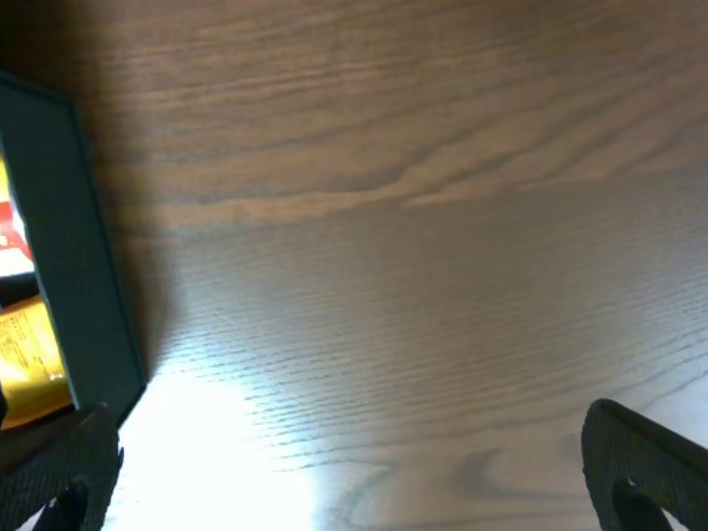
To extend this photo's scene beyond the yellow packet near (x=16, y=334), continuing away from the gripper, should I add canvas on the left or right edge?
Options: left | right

left

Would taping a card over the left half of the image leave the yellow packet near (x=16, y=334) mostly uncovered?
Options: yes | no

no

